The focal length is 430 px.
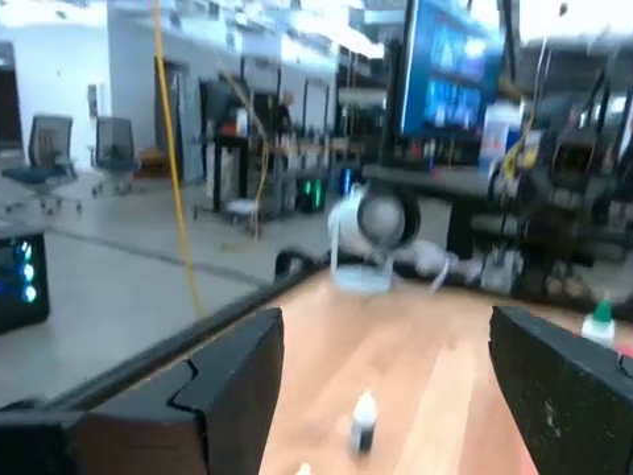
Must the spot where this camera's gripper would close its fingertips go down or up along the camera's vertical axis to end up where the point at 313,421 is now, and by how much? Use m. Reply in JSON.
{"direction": "down", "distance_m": 0.141}

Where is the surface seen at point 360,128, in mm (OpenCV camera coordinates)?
(480, -1160, 4549)

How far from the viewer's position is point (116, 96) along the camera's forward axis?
477.1 centimetres

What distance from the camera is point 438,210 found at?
1.11 meters

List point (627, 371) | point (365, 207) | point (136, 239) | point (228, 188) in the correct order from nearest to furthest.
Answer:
point (627, 371), point (365, 207), point (136, 239), point (228, 188)

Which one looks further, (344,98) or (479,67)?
(344,98)

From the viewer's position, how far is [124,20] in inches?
184.63

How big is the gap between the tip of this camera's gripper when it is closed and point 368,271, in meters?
0.63

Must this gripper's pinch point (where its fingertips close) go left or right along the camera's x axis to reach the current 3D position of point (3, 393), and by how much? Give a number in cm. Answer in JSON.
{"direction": "left", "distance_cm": 106.7}

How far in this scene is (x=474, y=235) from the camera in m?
1.02

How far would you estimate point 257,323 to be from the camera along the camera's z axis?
0.309 feet

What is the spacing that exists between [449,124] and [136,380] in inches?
45.57

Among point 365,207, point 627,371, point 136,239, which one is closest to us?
point 627,371

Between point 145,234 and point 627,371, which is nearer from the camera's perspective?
point 627,371

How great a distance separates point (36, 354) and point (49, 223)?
2.13 m

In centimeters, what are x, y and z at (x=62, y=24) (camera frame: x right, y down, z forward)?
(-262.4, -221.0, 458.8)

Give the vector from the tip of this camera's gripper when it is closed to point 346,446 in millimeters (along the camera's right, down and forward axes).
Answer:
(7, 150, 235)

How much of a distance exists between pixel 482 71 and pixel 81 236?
9.850 feet

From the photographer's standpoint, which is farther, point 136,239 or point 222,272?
point 136,239

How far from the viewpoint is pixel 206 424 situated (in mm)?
62

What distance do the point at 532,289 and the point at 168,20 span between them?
493.7 cm

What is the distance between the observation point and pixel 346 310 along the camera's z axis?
613 mm

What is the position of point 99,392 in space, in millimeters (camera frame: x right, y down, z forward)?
(-193, 138, 390)

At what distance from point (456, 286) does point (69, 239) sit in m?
3.24

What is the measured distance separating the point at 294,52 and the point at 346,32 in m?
0.58

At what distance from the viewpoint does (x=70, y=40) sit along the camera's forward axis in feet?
15.18

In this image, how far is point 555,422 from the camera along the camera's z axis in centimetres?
7.5
